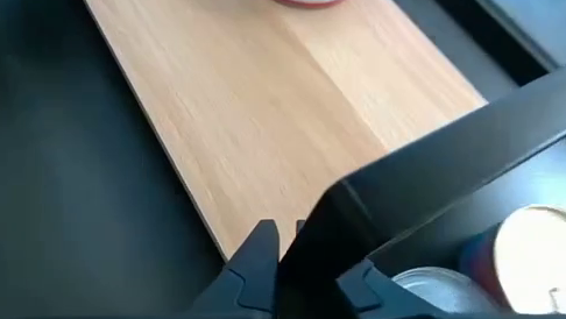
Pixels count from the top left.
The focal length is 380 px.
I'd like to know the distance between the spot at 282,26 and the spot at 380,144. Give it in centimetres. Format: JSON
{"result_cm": 10.8}
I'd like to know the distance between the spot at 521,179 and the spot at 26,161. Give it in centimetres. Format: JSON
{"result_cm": 34.6}
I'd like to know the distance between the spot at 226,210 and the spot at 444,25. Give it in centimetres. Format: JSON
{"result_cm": 30.4}
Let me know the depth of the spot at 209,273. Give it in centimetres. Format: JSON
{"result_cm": 21.0}
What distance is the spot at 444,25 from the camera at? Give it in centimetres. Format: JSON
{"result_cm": 37.8}
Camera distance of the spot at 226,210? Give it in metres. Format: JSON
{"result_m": 0.193}
